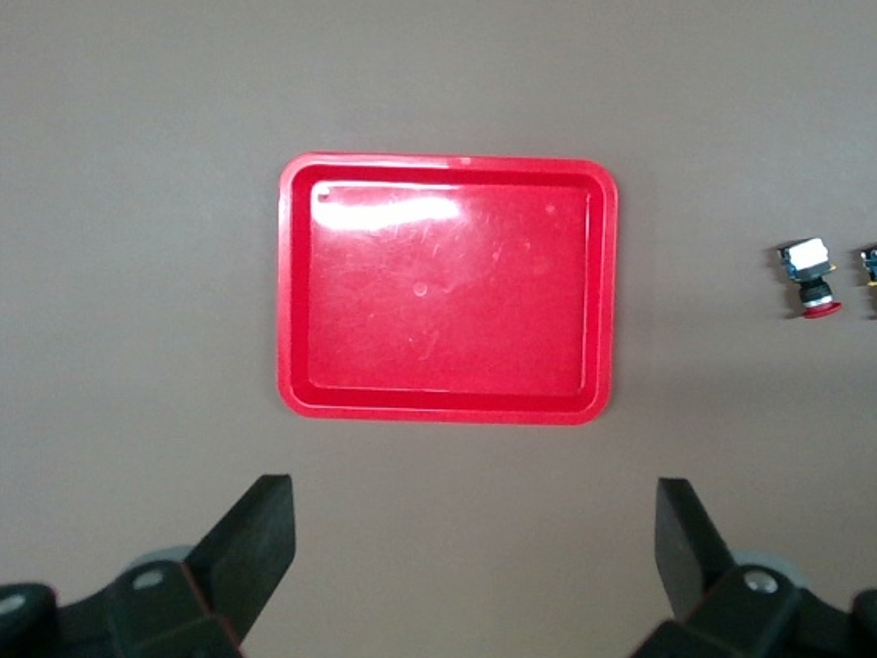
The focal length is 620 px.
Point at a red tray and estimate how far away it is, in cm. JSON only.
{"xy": [448, 282], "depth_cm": 63.9}
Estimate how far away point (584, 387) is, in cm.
63.9
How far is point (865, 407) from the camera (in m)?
0.657
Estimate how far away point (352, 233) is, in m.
0.635
